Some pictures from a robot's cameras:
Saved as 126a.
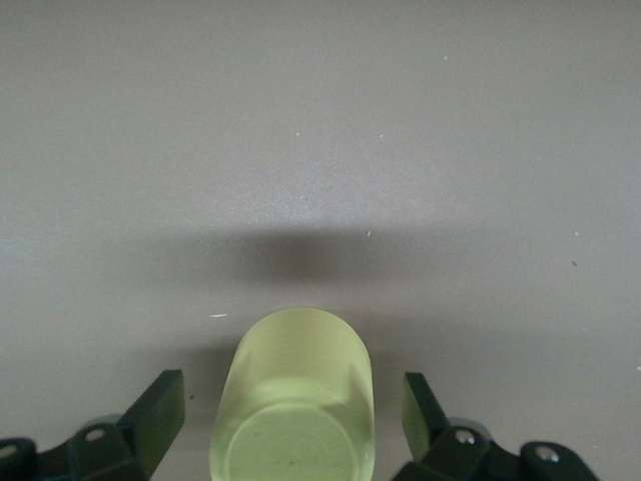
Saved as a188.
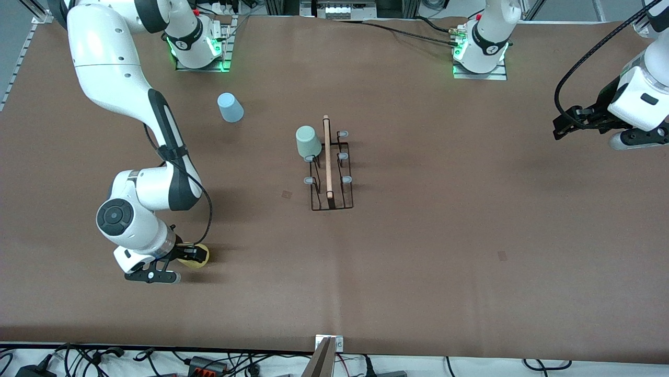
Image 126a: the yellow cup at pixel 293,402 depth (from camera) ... 128 mm.
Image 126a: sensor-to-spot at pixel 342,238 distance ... 211 mm.
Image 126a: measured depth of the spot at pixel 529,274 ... 213 mm.
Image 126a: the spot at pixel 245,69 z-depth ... 208 mm.
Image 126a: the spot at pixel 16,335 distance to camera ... 207 mm.
